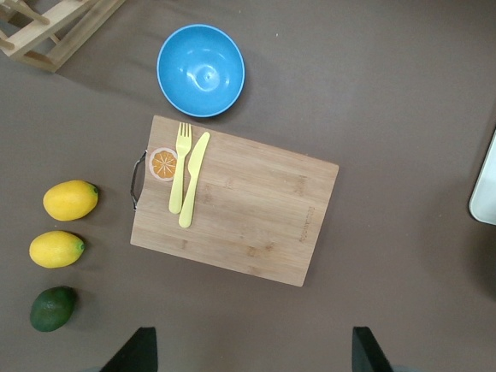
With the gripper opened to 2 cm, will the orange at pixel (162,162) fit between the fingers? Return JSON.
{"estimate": false}
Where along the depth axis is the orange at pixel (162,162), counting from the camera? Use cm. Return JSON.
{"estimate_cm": 57.4}
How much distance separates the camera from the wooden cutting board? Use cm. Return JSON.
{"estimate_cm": 58.7}
